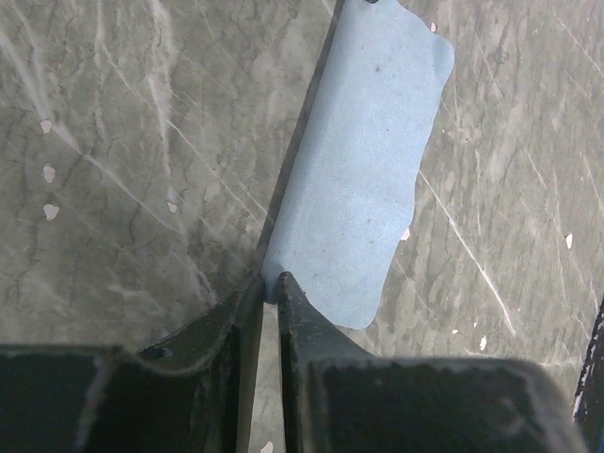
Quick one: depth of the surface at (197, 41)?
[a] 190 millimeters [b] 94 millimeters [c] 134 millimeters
[c]
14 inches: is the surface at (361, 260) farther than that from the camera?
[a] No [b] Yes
[a]
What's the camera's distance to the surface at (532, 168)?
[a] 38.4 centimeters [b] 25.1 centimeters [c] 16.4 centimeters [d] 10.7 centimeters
[b]
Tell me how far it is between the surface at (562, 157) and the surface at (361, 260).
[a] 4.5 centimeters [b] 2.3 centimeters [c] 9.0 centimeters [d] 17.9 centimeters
[d]
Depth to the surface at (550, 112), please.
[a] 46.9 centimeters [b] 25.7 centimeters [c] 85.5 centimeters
[b]
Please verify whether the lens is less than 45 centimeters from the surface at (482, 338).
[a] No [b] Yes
[b]
